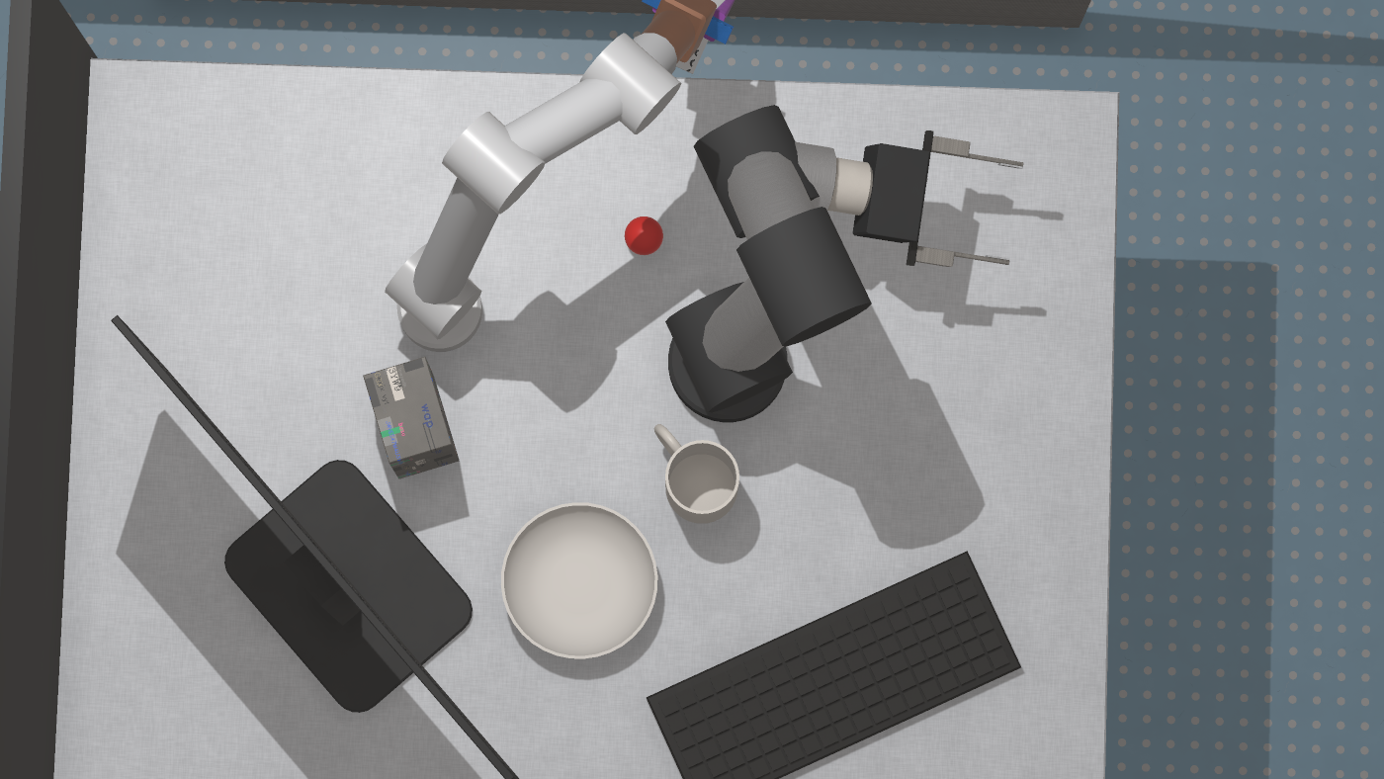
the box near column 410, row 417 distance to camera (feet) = 13.9
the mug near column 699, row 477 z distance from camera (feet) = 14.3
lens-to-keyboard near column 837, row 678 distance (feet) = 14.2
